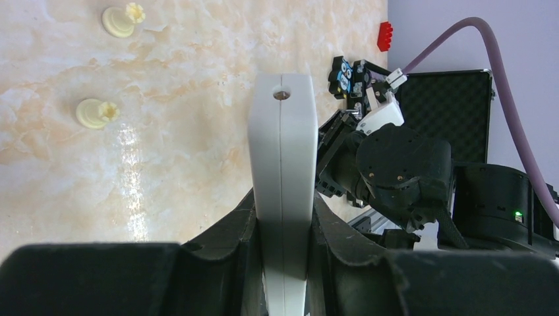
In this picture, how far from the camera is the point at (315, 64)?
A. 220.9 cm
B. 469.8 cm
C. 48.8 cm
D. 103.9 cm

C

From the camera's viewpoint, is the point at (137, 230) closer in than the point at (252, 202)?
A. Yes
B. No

B

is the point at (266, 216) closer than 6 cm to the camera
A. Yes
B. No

B

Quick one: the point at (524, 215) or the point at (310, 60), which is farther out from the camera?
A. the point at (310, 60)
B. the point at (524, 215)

A

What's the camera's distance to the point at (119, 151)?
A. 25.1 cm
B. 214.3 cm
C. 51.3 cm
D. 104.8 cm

A

